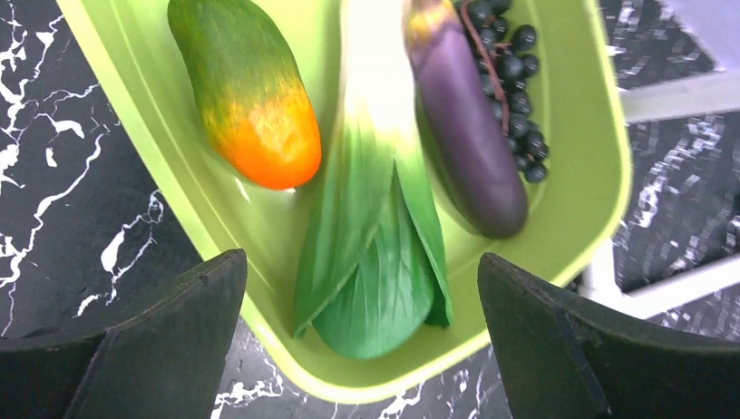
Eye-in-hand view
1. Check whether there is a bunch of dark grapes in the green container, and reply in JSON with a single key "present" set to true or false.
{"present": true}
2. Distance of the green-and-orange fruit @ (252, 93) from the lens? Give it in millimeters.
205 mm.
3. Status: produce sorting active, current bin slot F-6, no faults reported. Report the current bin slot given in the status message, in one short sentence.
The current bin slot is F-6.
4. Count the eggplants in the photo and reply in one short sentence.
There is one eggplant.
5. How far is the eggplant @ (464, 129) from the spot at pixel (287, 219)? Give it in millimeters.
134 mm.
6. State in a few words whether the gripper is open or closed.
The gripper is open.
